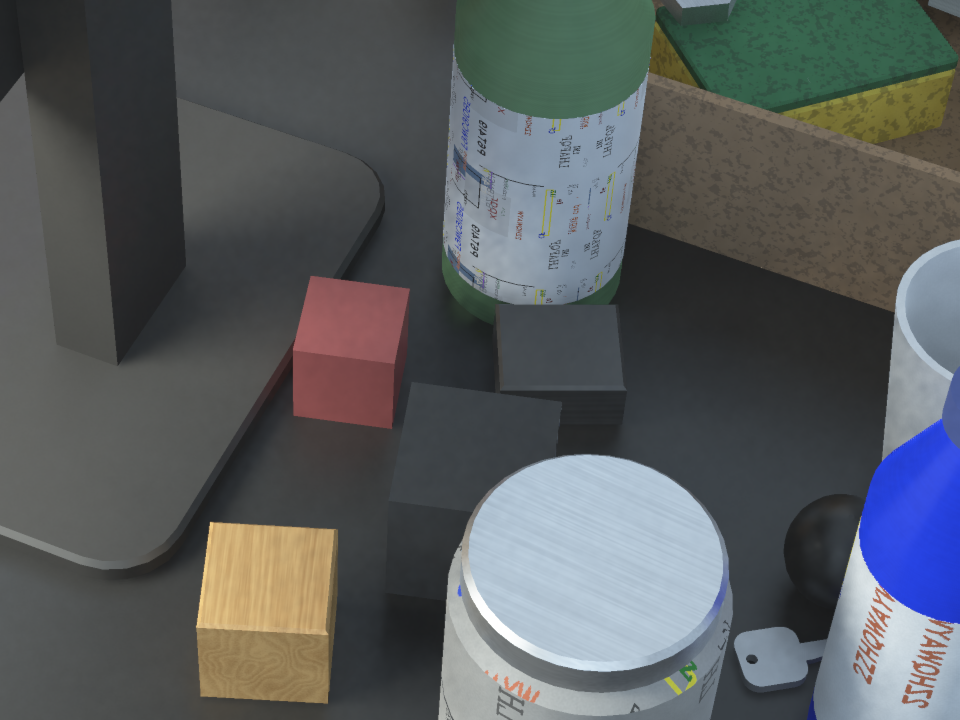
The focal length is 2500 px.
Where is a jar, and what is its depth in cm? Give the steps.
Pixel: (586, 598)
Edges: (448, 587), (730, 587)
Span in the image = 730 − 448 = 282 px
Real span ≈ 8.5 cm
Depth = focal length × real span / span in the image = 2500 × 8.5 / 282 = 75.4 cm
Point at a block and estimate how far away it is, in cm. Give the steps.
Pixel: (562, 358)
Edges: (494, 364), (623, 364)
Span in the image = 623 − 494 = 129 px
Real span ≈ 4.7 cm
Depth = focal length × real span / span in the image = 2500 × 4.7 / 129 = 91.1 cm
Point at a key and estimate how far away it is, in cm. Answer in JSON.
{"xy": [774, 658], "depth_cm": 84.7}
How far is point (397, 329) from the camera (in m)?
0.891
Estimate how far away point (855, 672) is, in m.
0.778
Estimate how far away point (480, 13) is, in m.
0.850
